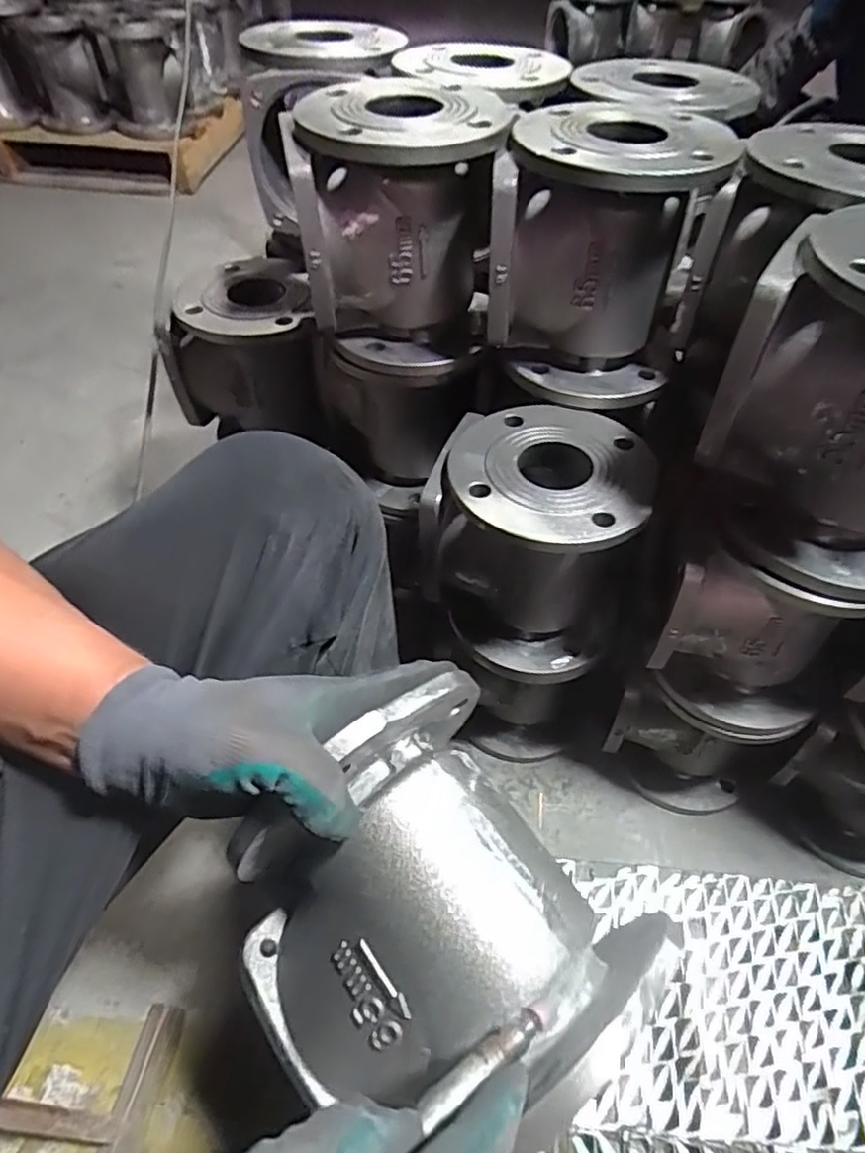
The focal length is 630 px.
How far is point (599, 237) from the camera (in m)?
0.475
